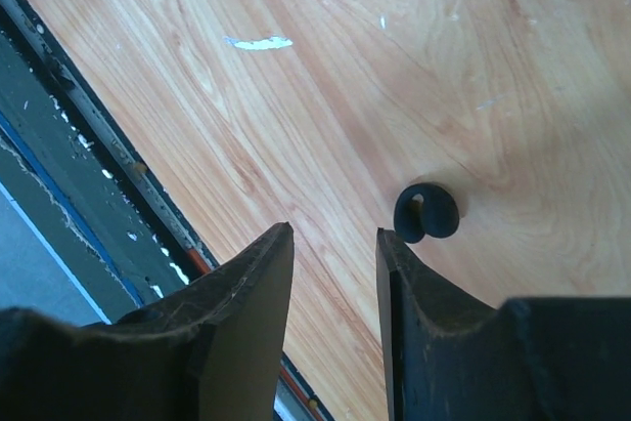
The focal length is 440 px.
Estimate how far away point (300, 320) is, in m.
0.240
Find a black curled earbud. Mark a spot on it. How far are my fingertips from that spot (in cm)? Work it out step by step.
Where the fingertips would meet: at (332, 236), depth ~ 14.9 cm
Black curled earbud: at (425, 208), depth ~ 16.9 cm
Ahead = object depth - fingertip depth = 16.9 - 14.9 = 2.0 cm
Right of the fingertips ~ 3.5 cm
Down from the fingertips ~ -0.8 cm
Distance = sqrt(ahead**2 + right**2 + down**2) = sqrt(2.0**2 + 3.5**2 + (-0.8)**2) = 4.1 cm
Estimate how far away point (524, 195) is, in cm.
15.6
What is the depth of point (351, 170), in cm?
18.5
